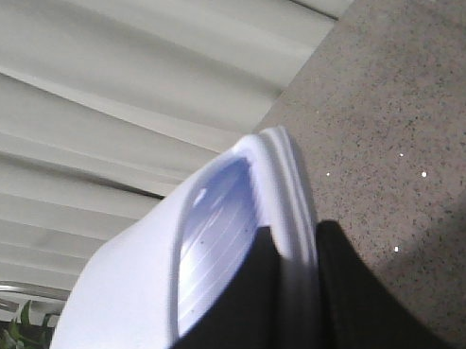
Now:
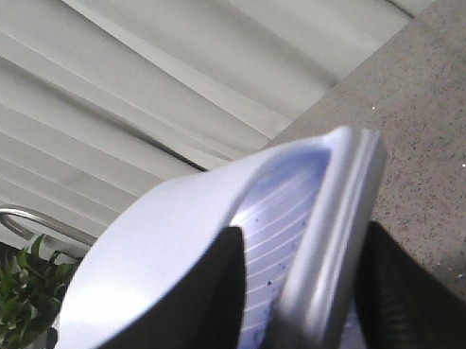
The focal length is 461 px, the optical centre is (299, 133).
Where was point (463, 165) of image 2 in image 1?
[401, 155]
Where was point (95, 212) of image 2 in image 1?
[75, 266]
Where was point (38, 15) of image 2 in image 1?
out of view
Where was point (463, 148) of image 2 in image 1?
[399, 138]
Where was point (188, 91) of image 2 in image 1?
[140, 129]
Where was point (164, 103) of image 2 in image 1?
[119, 146]
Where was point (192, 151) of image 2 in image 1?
[157, 185]
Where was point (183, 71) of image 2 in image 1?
[131, 111]
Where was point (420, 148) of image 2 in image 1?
[363, 145]
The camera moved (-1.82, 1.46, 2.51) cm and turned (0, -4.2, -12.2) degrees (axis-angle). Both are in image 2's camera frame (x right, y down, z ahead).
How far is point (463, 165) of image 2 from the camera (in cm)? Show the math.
Match in image 1: (401, 155)
Lens distortion: small
Corrected for the turn = (401, 155) rotated by (0, 4.2, 12.2) degrees = (430, 180)
Parallax in x = 430 - 463 = -33 px
Pixels from centre = 430 - 299 = 131 px
Depth = (focal length × move right - pixels from centre × move ahead) / parallax = (461 × (-1.82) - 131 × 2.51) / (-33) = (-839.02 - 328.81) / (-33) = -1167.83 / (-33) = 35.4 cm
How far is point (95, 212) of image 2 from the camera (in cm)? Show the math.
Match in image 1: (75, 266)
Lens distortion: small
Corrected for the turn = (75, 266) rotated by (0, 4.2, 12.2) degrees = (93, 216)
Parallax in y = 216 - 212 = 4 px, too small to triangulate
Depth by eye ≈ 128.3 cm
